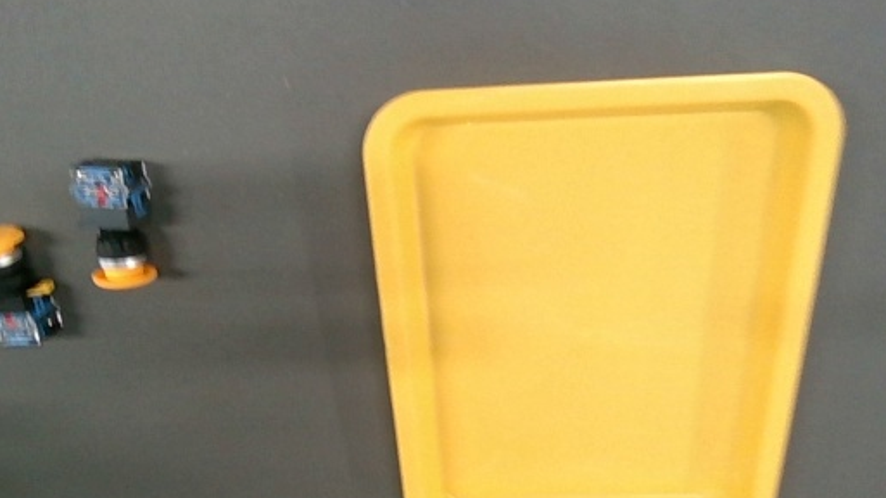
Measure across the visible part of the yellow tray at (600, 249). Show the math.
Real span ≈ 26.6 cm
Edge pixels: (383, 327), (811, 306)
Span in the image = sqrt((811 - 383)^2 + (327 - 306)^2) = 429 px
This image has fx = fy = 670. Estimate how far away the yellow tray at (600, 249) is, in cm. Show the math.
Distance = focal length * real span / span in the image = 670 * 26.6 / 429 = 41.5 cm
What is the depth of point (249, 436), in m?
0.519
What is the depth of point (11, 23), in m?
0.397
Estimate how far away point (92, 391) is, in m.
0.511
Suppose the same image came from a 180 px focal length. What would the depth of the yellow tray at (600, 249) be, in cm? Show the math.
Distance = focal length * real span / span in the image = 180 * 26.6 / 429 = 11.2 cm
